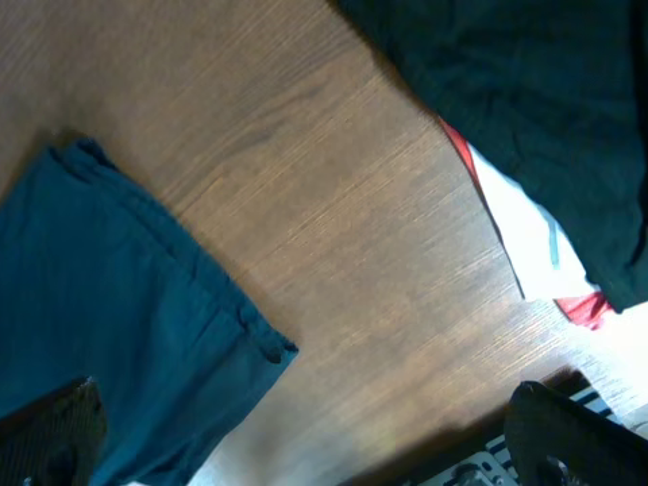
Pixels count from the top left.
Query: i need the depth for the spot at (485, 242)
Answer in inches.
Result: ~14.0 in
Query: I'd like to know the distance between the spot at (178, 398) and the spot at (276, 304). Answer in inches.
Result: ~5.7 in
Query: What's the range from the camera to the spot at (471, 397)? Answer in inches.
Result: ~15.7 in
